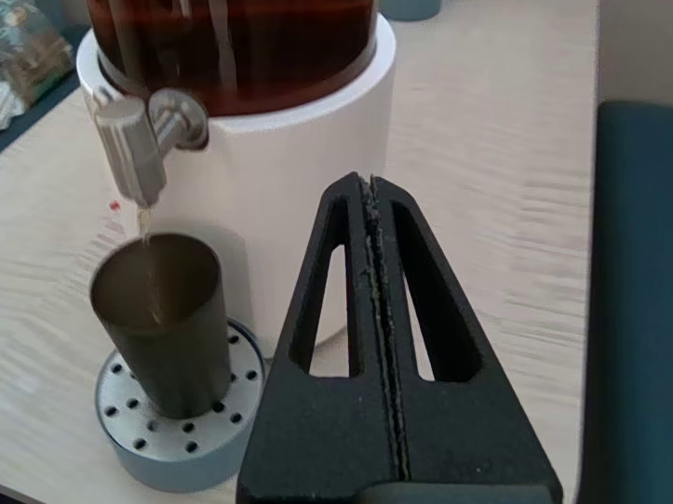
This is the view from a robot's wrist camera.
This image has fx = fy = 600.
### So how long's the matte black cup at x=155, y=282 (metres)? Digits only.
0.122

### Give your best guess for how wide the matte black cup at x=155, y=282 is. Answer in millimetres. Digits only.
68

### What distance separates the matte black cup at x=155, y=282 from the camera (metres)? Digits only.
0.384

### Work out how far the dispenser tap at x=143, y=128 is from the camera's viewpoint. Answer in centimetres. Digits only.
29.1

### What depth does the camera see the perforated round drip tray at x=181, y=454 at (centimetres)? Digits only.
39.2

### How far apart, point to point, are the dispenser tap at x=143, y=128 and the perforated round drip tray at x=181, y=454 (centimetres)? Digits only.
22.0

